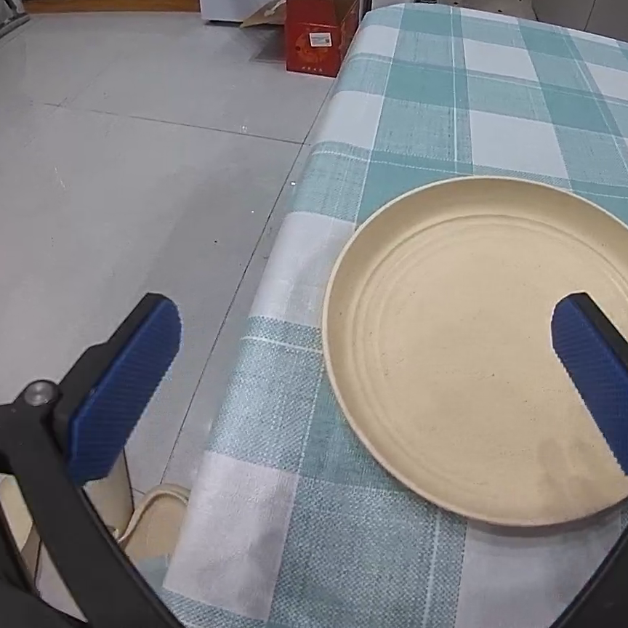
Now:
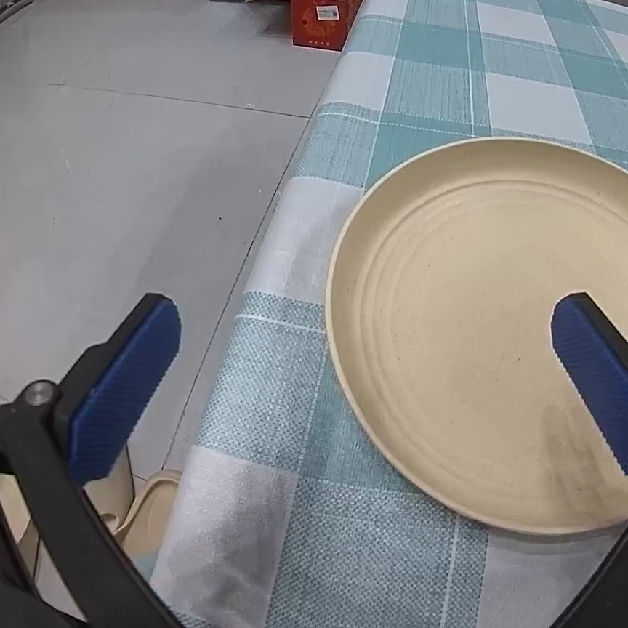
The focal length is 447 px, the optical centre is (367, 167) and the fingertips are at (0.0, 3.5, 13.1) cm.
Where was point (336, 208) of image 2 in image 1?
[330, 241]
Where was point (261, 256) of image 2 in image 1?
[263, 284]
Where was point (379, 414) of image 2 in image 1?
[370, 423]
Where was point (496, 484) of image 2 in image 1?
[476, 484]
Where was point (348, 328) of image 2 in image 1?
[342, 348]
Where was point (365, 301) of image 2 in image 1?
[356, 324]
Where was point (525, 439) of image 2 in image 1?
[504, 445]
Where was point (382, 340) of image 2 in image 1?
[372, 359]
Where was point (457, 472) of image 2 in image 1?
[443, 473]
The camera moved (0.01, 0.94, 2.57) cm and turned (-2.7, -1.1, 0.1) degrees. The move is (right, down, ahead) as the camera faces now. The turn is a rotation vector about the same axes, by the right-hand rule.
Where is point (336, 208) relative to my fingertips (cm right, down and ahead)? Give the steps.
In image 1: (330, 241)
Lens distortion: too large to triangulate
Estimated depth ≈ 23.5 cm
Right of the camera = (x - centre x) × depth / focal length = (336 - 367) × 23.5 / 447 = -1.6 cm
Down from the camera = (y - centre y) × depth / focal length = (208 - 167) × 23.5 / 447 = 2.2 cm
Offset = (right, down, depth) - fingertips = (-1.6, 2.2, 23.5) - (0.0, 3.5, 13.1) = (-1.6, -1.3, 10.4) cm
Between the fingers? no
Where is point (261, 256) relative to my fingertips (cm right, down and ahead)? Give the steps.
In image 1: (263, 284)
Lens distortion: small
Without the rotation = (263, 284) rotated by (2.7, 1.1, -0.1) degrees = (273, 261)
Parallax in x = 273 - 261 = 12 px
Pixels from centre = 273 - 367 = -94 px
Depth = (focal length × move right - pixels from centre × move ahead) / parallax = (447 × 0.01 - (-94) × 2.57) / 12 = (4.47 - (-241.58)) / 12 = 246.05 / 12 = 20.5 cm
Right of the camera ≈ -5.0 cm
Down from the camera ≈ 4.3 cm
Offset = (right, down, depth) - fingertips = (-5.0, 4.3, 20.5) - (0.0, 3.5, 13.1) = (-5.0, 0.8, 7.4) cm
Between the fingers? no
